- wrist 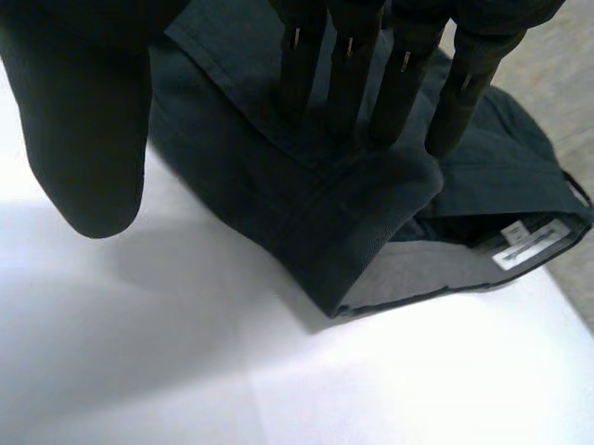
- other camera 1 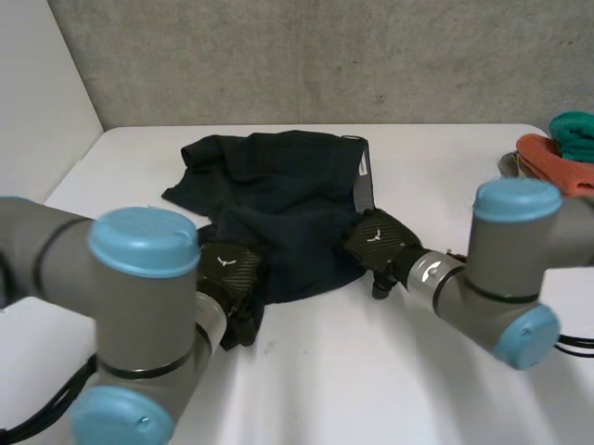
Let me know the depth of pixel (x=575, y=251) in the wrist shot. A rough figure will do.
50 centimetres
